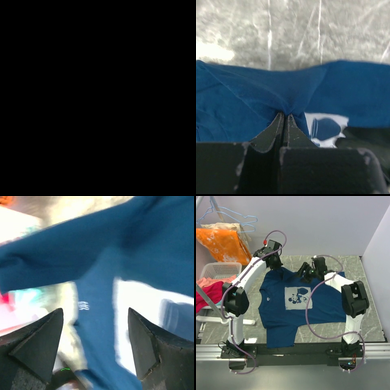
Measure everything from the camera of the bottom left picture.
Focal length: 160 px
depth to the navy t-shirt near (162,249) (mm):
190
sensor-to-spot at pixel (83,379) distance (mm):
521
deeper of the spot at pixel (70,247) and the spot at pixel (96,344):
spot at pixel (96,344)
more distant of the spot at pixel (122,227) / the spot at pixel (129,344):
spot at pixel (129,344)
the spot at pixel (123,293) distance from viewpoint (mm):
266
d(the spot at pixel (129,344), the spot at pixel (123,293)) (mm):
95
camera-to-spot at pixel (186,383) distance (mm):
52
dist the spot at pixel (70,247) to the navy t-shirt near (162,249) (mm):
113
